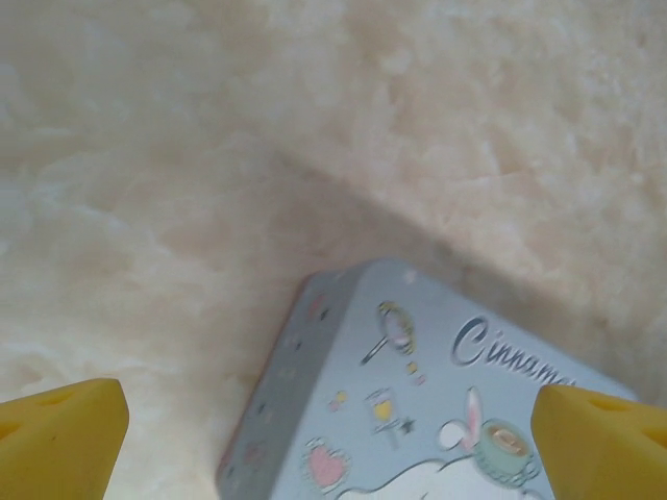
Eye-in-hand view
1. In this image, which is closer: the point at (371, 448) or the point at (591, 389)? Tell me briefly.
The point at (371, 448) is closer to the camera.
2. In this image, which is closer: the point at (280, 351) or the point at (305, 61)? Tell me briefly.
The point at (280, 351) is closer to the camera.
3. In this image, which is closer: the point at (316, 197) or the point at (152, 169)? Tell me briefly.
The point at (152, 169) is closer to the camera.
